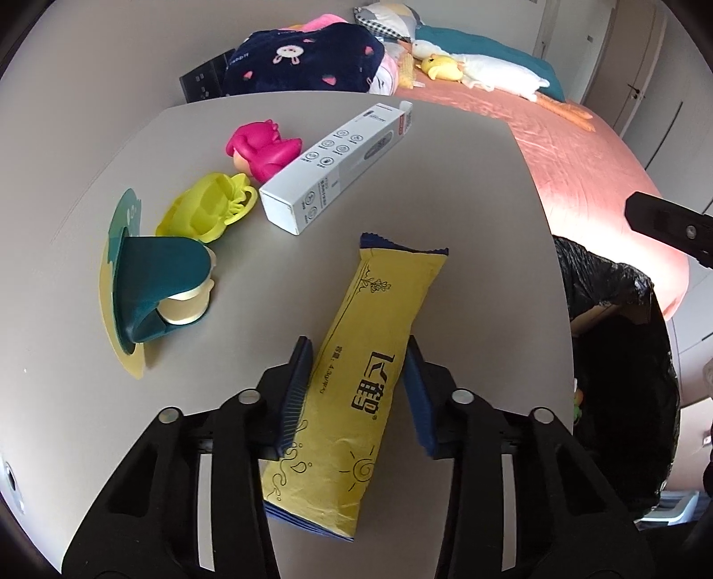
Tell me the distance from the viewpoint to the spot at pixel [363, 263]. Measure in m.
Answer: 0.139
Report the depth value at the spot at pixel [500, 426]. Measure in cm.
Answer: 6.5
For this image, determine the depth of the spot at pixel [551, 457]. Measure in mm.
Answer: 47
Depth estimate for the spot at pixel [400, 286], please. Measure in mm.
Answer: 126
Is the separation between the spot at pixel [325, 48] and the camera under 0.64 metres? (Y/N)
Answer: Y
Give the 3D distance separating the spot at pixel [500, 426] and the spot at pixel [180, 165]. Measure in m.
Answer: 0.295
